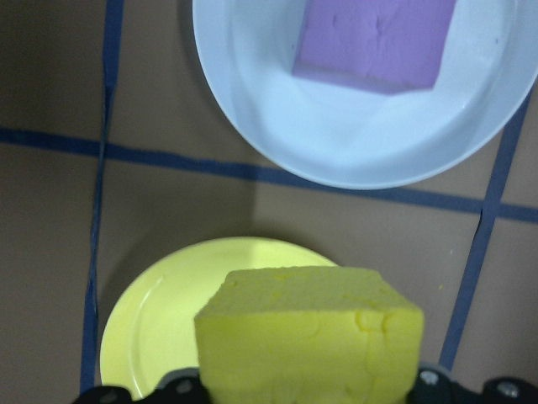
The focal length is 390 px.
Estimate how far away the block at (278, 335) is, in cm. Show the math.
True size ~ 6.2 cm
Opposite edges: (196, 335), (421, 335)
Size in pixels = 421 - 196 = 225 px
Depth = focal length * true size / size in pixels = 390 * 6.2 / 225 = 10.7 cm
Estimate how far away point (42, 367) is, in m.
0.27
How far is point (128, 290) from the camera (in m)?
0.25
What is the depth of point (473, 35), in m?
0.22
